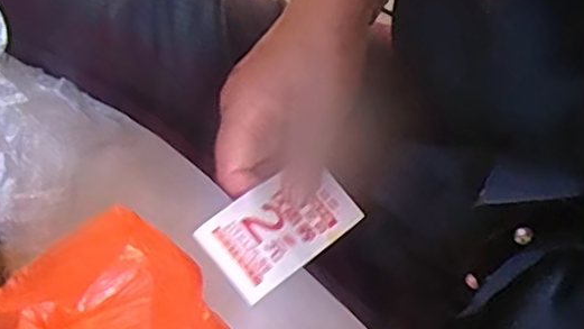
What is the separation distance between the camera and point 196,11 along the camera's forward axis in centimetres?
53.4

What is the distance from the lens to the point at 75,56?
56.8cm

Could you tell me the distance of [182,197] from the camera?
1.875ft

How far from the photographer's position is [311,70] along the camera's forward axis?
14.76 inches

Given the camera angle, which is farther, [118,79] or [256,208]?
[118,79]

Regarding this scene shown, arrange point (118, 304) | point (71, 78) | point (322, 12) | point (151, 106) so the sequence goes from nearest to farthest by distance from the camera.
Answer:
point (118, 304) < point (322, 12) < point (151, 106) < point (71, 78)

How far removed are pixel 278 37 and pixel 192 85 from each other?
0.154m

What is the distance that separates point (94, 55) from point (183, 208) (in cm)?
13.7

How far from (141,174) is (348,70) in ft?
0.822

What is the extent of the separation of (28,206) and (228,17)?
0.196m

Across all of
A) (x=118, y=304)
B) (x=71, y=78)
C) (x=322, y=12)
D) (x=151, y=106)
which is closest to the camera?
(x=118, y=304)

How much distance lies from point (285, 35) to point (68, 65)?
0.268 m

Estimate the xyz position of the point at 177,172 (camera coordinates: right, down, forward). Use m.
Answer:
(-0.094, 0.006, 0.585)

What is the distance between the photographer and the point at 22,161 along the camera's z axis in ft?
1.791

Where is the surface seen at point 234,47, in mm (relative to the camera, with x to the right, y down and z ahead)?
(-42, -85, 520)

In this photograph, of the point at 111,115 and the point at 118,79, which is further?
the point at 111,115

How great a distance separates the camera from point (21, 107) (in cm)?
55.7

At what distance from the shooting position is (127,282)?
1.034 ft

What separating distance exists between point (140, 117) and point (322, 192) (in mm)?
223

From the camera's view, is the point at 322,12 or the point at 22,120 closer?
the point at 322,12

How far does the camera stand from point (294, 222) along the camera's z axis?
0.392 meters

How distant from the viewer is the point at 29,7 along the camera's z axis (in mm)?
585

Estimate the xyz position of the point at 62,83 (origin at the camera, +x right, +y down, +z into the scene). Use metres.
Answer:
(-0.193, -0.068, 0.603)
